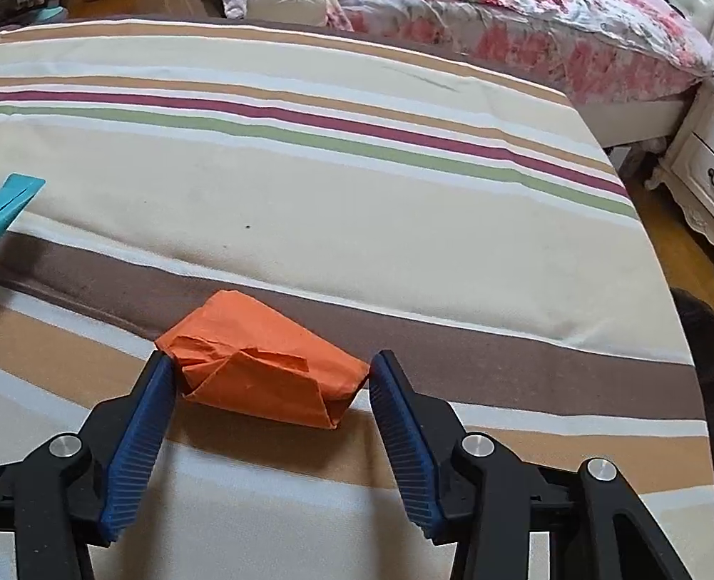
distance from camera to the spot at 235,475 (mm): 118
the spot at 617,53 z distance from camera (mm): 780
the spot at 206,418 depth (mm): 126
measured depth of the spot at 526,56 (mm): 669
